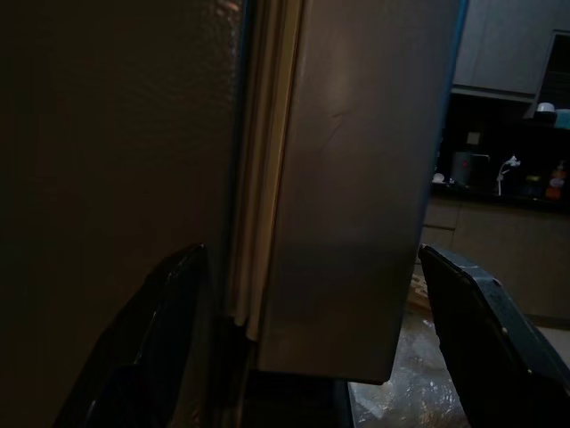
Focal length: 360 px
what depth is point (127, 349) at
Use mm. Just the number. 63
Depth reading at point (346, 312) (mm)? Just the number. 96
Along the viewing direction, how far away is point (146, 53) (mm)? Just the number. 91
what is distance of point (318, 183) to the camera
Use mm. Just the number. 92
I'd like the distance from the camera to point (189, 207). Use mm. Just the number. 100
